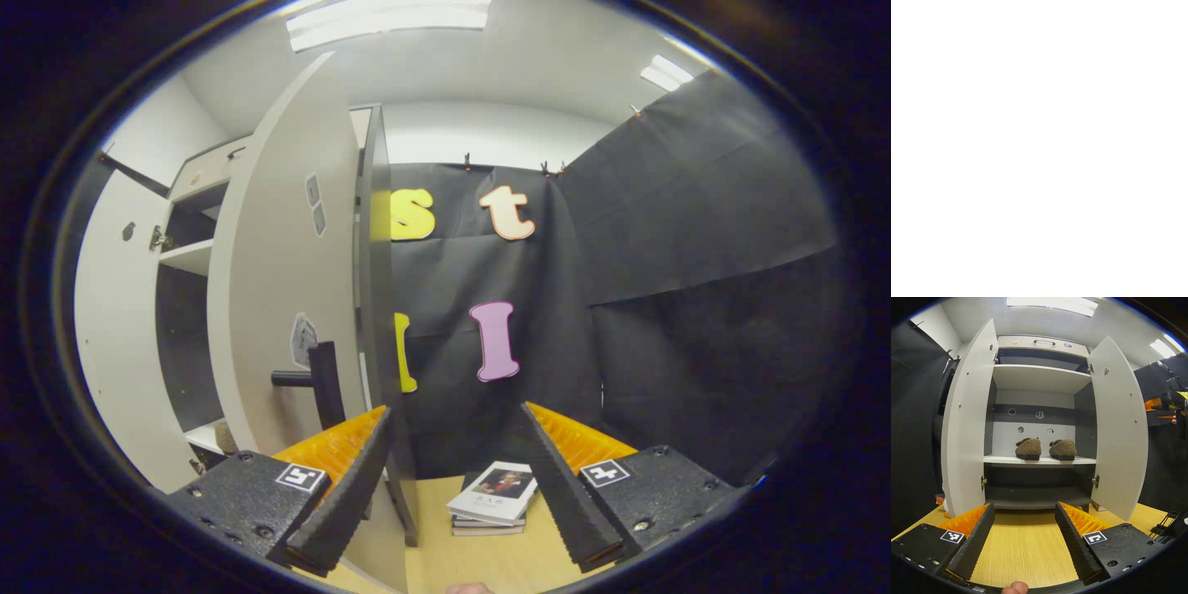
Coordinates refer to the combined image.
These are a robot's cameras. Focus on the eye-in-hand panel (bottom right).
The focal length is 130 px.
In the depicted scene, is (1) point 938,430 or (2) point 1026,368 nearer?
(2) point 1026,368

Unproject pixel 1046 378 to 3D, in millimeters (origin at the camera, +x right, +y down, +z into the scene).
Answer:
(40, -387, 587)

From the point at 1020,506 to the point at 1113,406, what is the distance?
1.822ft

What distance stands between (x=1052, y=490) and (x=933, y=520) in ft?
2.055

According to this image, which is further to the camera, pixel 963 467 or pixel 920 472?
pixel 920 472

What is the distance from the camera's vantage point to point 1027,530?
17.20 inches

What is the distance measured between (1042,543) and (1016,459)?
0.386 meters

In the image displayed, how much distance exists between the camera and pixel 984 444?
0.540 meters

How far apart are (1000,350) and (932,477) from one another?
3.378 feet

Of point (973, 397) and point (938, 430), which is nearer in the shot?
point (973, 397)

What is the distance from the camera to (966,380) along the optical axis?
244 millimetres

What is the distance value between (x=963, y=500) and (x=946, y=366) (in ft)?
4.456

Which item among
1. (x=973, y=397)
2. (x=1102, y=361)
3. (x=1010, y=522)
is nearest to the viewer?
(x=973, y=397)

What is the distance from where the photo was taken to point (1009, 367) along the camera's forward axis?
483 millimetres

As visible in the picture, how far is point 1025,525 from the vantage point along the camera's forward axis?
0.474 m

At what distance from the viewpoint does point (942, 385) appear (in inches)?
31.70

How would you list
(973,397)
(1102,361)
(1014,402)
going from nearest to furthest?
(973,397), (1102,361), (1014,402)

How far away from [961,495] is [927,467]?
700mm

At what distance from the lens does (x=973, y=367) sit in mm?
260

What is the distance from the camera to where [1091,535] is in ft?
0.226

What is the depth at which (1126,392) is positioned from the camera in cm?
32.0

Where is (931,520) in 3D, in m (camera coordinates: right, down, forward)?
(-0.480, 0.383, 0.344)

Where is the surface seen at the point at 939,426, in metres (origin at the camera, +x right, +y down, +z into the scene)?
(-0.725, -0.161, 0.747)
